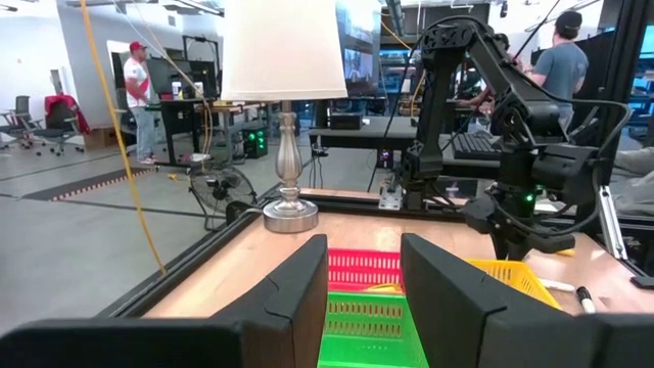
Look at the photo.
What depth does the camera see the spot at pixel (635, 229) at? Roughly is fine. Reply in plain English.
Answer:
The spot at pixel (635, 229) appears at a camera distance of 72 cm.
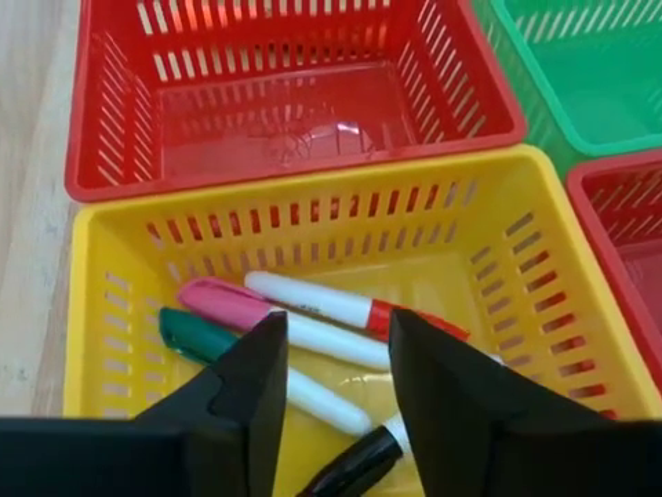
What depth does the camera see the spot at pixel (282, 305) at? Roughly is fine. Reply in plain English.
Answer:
The spot at pixel (282, 305) appears at a camera distance of 18 cm.
